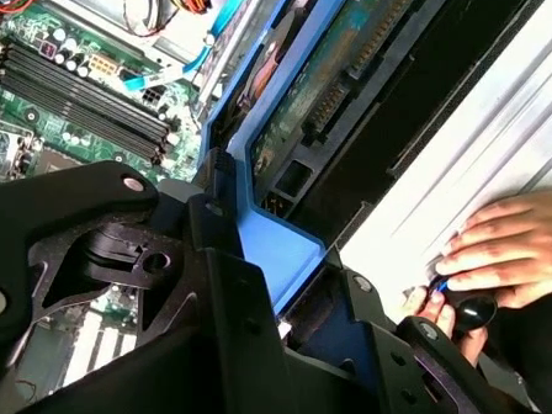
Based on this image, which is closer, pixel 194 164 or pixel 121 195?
pixel 121 195

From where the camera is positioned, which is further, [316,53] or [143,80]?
[143,80]

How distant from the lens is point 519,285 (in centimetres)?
45.5

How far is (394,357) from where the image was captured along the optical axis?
0.330ft

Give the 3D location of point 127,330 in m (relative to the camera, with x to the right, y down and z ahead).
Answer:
(-0.149, 0.124, 0.472)

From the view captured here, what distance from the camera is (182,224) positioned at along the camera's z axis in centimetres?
11.3

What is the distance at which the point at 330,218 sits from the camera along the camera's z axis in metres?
0.145

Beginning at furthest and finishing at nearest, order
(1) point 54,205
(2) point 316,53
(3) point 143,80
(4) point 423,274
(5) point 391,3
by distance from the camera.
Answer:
(4) point 423,274, (3) point 143,80, (2) point 316,53, (5) point 391,3, (1) point 54,205

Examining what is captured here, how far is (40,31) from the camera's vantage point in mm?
342

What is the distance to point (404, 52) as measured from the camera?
12.6cm

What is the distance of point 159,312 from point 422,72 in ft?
0.285

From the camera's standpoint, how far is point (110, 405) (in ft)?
0.206

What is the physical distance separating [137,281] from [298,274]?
0.048 metres

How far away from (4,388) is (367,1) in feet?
0.397

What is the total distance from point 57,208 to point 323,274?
0.250 feet

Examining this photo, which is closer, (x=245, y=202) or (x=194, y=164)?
(x=245, y=202)

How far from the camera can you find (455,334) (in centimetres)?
47.9

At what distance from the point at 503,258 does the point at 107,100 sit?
0.357 meters

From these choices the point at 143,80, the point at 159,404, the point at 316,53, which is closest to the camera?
the point at 159,404

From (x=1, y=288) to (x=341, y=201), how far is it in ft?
0.320

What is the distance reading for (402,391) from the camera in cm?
9.0

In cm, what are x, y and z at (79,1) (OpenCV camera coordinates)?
(-14.1, -14.8, 34.5)

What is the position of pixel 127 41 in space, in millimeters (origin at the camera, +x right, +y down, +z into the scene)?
(-110, -123, 359)
